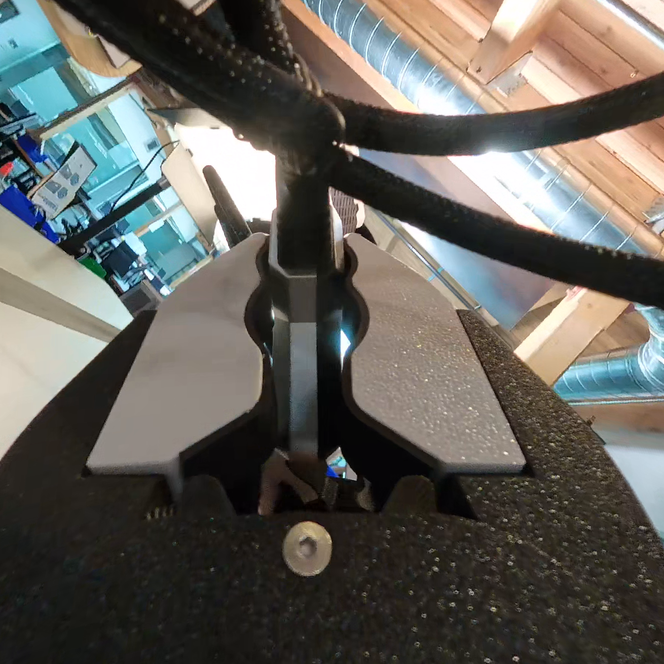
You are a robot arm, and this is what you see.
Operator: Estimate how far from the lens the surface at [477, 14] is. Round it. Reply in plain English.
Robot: The surface at [477, 14] sits about 2.2 meters away.
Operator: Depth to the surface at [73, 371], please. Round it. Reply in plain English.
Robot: Depth: 0.3 meters.
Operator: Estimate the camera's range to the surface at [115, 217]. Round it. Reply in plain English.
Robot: Approximately 0.6 meters.
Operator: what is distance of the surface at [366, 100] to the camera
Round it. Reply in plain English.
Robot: The depth is 2.5 meters.
